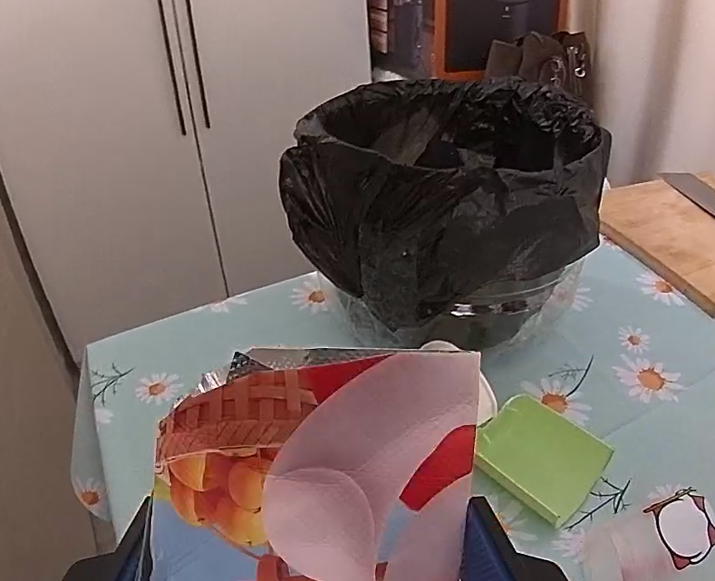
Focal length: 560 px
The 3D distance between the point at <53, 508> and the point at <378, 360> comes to 0.907 meters.
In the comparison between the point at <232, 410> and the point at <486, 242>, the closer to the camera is the point at <232, 410>.
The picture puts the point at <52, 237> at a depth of 1.284 meters.
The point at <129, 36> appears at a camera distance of 1.134 meters.
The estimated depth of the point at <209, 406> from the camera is 0.104 meters.
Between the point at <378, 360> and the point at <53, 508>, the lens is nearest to the point at <378, 360>.
